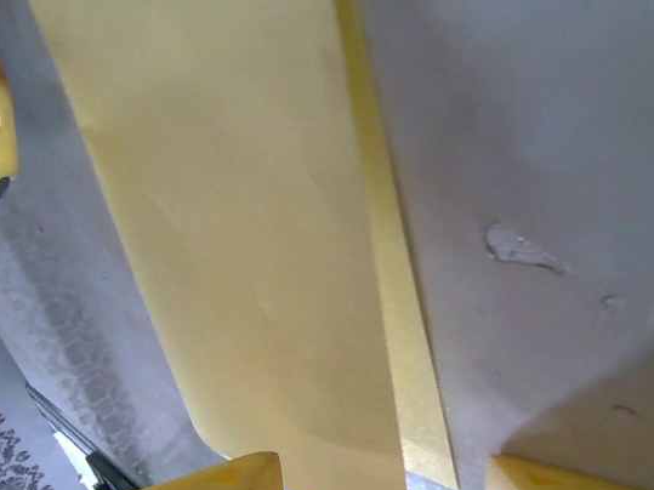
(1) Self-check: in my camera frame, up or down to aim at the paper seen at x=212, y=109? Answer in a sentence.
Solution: The gripper, to aim squarely at the paper seen at x=212, y=109, must move in the image up.
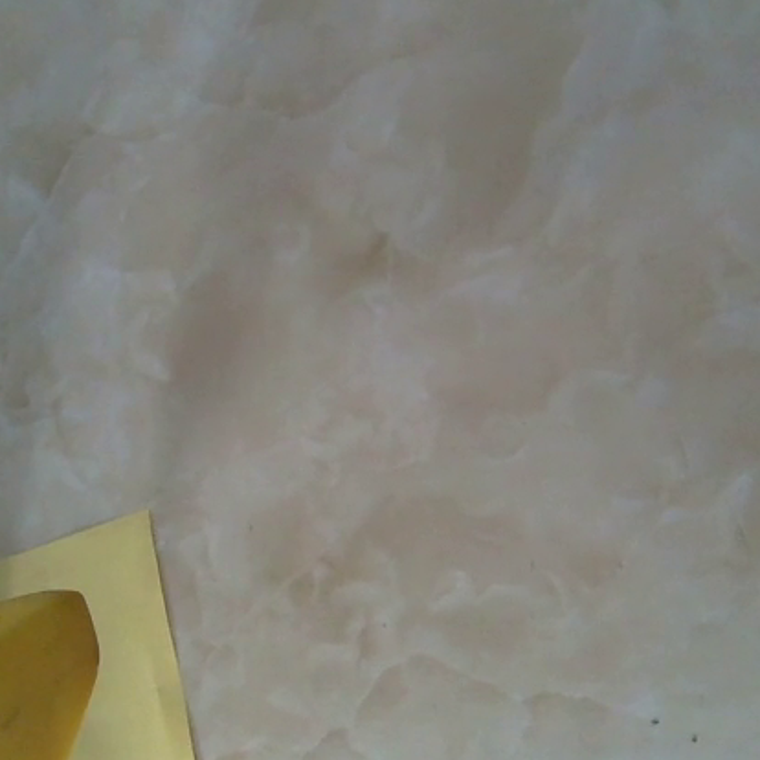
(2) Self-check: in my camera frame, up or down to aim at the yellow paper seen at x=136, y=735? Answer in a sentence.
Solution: The gripper, to aim squarely at the yellow paper seen at x=136, y=735, must move in the image down.
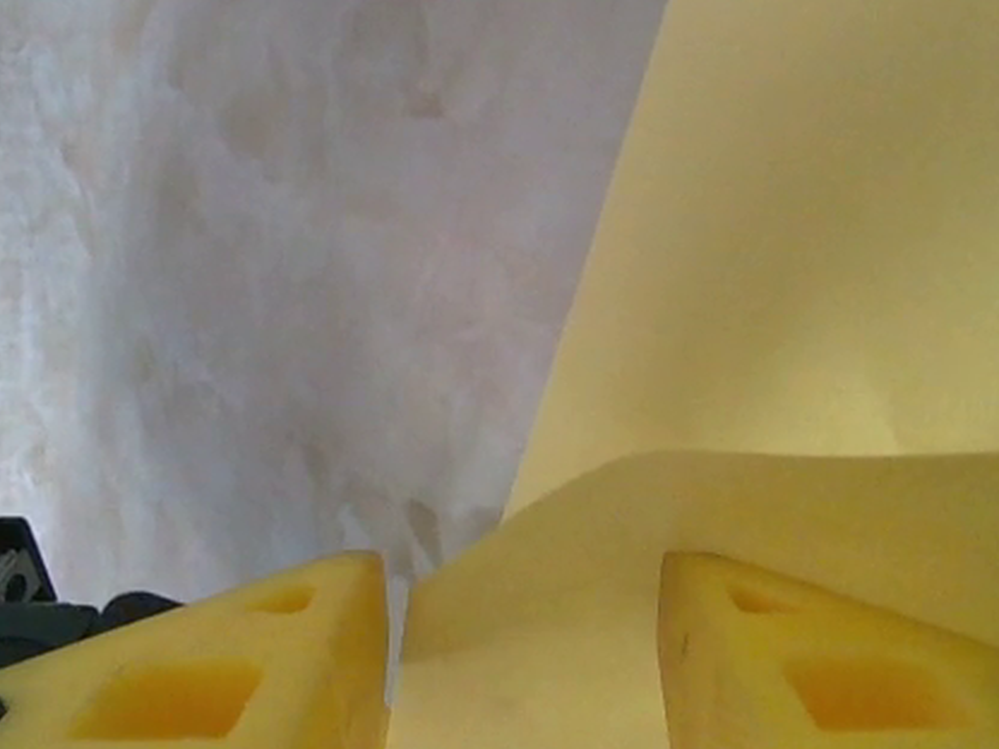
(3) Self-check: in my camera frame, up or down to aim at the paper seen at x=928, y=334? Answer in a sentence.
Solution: The gripper, to aim squarely at the paper seen at x=928, y=334, must move in the image up.
